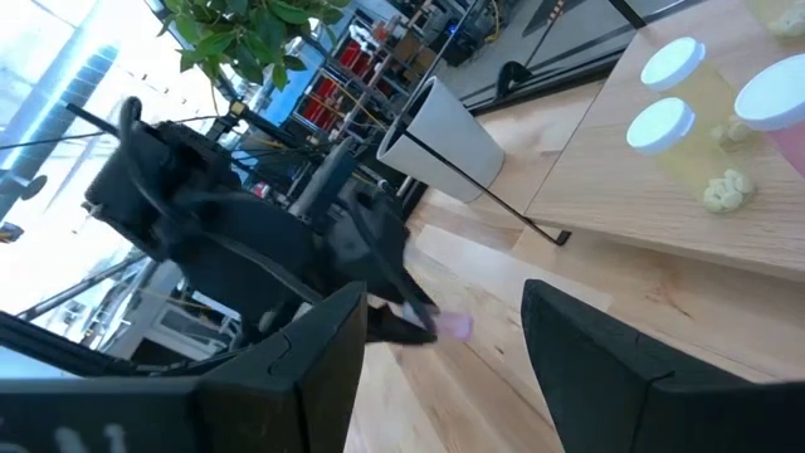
lateral move to align with the round white cap at pixel x=660, y=126 ... right 4.0 inches
forward gripper travel left to the round white cap at pixel x=660, y=126 ... 3.5 inches
vertical aim offset for the round white cap at pixel x=660, y=126, gripper frame ... up 1.4 inches
